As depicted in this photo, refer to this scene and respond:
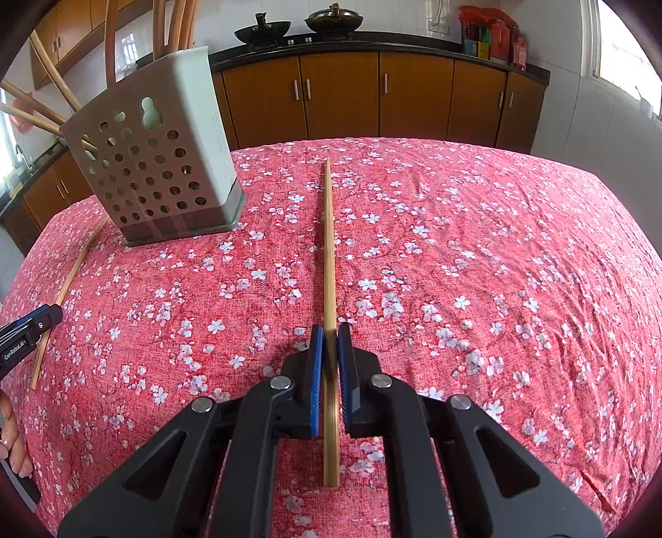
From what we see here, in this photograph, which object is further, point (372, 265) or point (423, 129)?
point (423, 129)

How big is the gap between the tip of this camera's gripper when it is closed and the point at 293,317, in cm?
2.6

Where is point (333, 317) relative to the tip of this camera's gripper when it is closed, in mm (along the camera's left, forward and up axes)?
(-1, 5, 11)

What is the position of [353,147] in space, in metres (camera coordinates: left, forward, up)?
(-0.028, 0.281, 0.146)

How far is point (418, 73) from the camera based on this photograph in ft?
3.134

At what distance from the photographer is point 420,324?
133 mm

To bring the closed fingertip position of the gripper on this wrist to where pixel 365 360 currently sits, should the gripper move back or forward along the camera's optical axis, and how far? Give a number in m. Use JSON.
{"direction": "back", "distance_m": 0.041}

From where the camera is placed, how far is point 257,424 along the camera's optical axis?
5.4cm

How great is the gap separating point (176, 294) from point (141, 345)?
45mm

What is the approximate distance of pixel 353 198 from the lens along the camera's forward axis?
0.694ft

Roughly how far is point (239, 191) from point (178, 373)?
6.27 inches

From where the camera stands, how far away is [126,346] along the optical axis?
12.8 cm

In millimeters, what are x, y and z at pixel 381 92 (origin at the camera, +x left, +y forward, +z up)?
(-257, 1051, 890)

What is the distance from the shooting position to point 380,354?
12.4cm

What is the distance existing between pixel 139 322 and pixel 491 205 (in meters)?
0.309

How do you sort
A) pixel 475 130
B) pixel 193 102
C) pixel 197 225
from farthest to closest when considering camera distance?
1. pixel 475 130
2. pixel 197 225
3. pixel 193 102

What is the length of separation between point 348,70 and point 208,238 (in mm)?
1217

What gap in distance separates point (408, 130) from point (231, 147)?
976 mm

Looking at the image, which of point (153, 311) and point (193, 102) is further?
point (153, 311)

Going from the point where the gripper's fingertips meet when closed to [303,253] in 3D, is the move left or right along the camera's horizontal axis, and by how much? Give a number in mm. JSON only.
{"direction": "left", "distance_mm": 19}

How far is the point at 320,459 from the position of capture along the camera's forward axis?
0.091 meters

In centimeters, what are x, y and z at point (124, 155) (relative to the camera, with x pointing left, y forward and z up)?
(15.1, 12.8, 8.3)

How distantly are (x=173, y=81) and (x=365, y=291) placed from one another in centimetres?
17.4

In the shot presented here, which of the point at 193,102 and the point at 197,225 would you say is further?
the point at 197,225

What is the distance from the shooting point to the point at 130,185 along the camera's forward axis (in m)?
0.149

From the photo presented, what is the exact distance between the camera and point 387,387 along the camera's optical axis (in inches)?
2.69

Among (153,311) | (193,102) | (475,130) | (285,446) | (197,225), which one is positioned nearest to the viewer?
(285,446)
